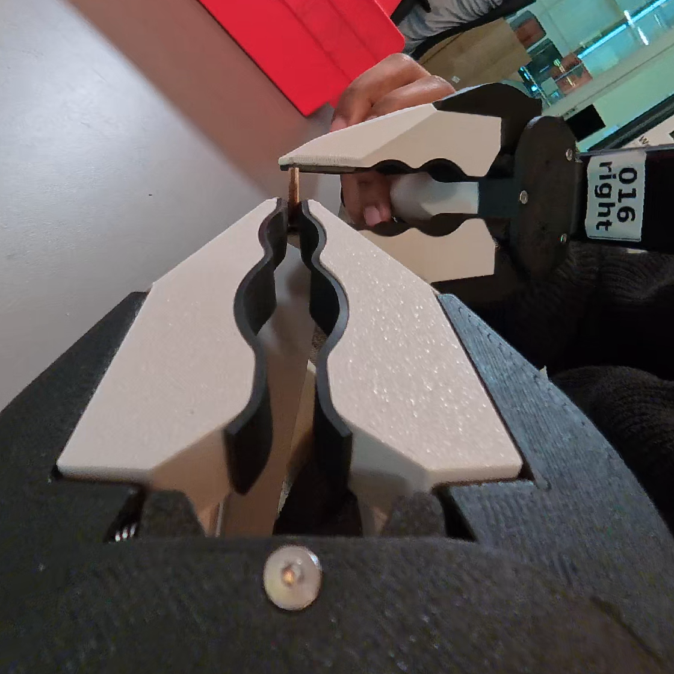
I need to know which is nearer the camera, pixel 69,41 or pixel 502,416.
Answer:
pixel 502,416
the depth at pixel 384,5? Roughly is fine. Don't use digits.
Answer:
four hundred sixty-five millimetres
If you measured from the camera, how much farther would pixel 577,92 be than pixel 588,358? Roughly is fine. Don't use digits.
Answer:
three thousand ninety-five millimetres
